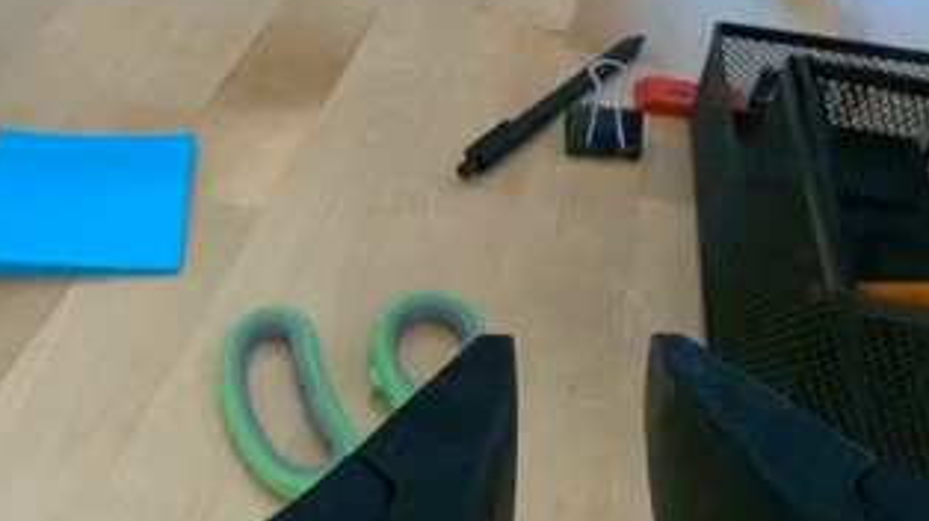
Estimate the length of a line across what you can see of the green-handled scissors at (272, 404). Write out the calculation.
Real span ≈ 3.4 cm
Edges: (225, 423), (330, 382)
Span in the image = √((330 − 225)² + (423 − 382)²) = 113 px
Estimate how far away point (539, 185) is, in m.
0.40
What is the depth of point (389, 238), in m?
0.36
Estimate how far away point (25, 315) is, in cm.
31.8
